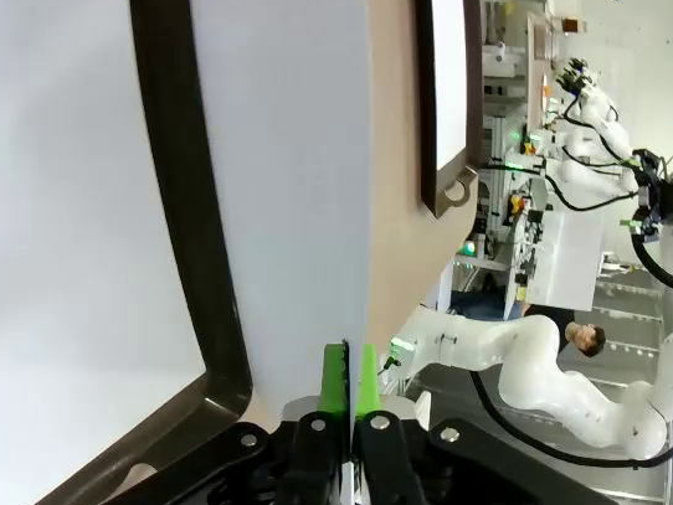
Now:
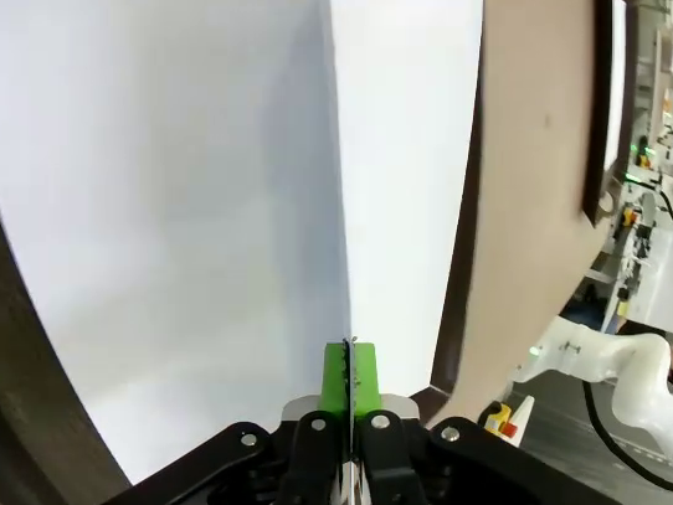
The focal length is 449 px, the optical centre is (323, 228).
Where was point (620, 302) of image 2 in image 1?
[518, 287]
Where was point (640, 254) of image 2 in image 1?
[534, 239]
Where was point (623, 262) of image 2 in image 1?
[516, 248]
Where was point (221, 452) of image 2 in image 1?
on the gripper
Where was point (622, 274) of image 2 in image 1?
[516, 260]
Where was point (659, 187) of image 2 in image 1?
[544, 171]
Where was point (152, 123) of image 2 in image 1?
out of view
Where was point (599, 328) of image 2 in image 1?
[501, 315]
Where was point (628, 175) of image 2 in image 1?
[509, 163]
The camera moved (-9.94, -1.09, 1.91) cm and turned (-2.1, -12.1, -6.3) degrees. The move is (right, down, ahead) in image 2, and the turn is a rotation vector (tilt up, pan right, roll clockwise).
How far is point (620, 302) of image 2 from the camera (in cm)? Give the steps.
In image 1: (518, 287)
Lens distortion: too large to triangulate
Depth by eye: about 208.9 cm
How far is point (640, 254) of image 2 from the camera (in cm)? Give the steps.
In image 1: (534, 239)
Lens distortion: too large to triangulate
Depth by eye: about 208.0 cm
